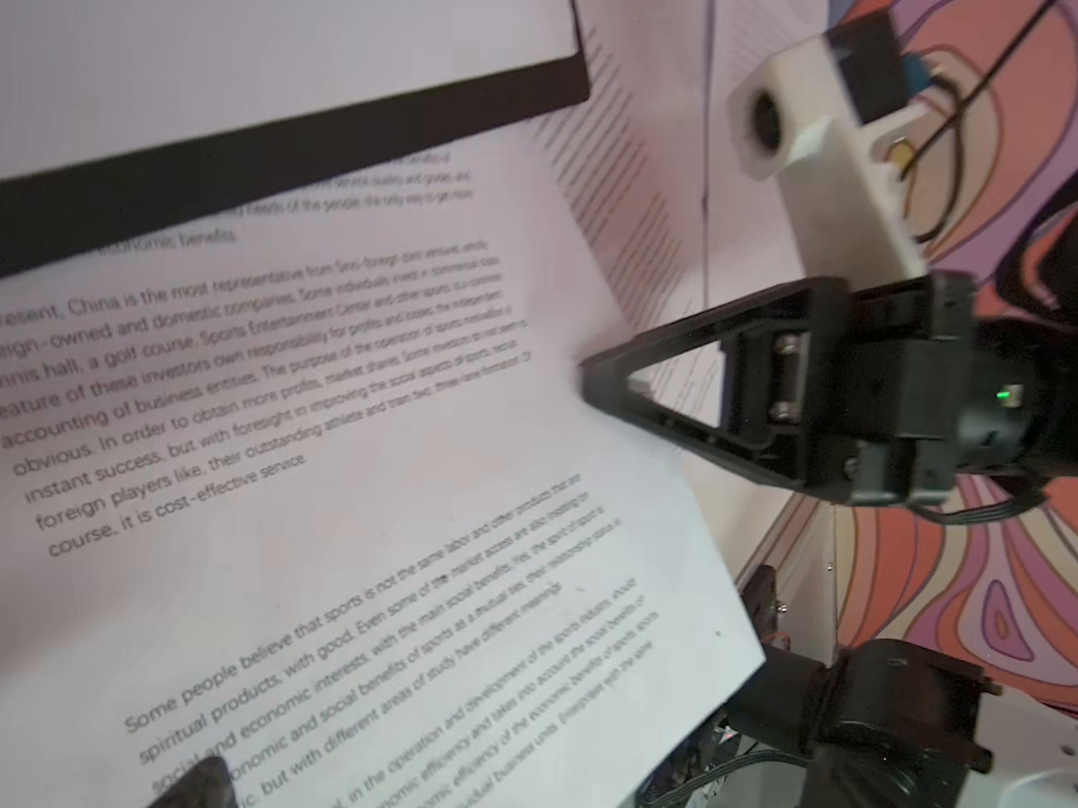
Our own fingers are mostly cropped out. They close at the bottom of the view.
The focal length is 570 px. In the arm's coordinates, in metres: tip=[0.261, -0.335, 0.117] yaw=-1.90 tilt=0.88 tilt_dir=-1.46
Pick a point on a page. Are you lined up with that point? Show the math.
Page: pixel (27, 70)
Spot straight below the gripper: (253, 637)
Gap right in the picture: about -0.038 m
Gap up in the picture: about 0.122 m
Picture right, in the arm's axes = (cos(yaw), sin(yaw)) = (cos(-1.90), sin(-1.90)) = (-0.323, -0.946)
Picture up, in the arm's axes = (-sin(yaw), cos(yaw)) = (0.946, -0.323)
Move = gap right * picture right + gap up * picture up = -0.038 * (-0.323, -0.946) + 0.122 * (0.946, -0.323) = (0.128, -0.003) m
Target = tip + move = (0.261, -0.335) + (0.128, -0.003) = (0.389, -0.338) m
Distance to move = sqrt(0.128^2 + (-0.003)^2) = 0.128 m
Lined up (within 0.02 m)? 0.128 >= 0.02, so no
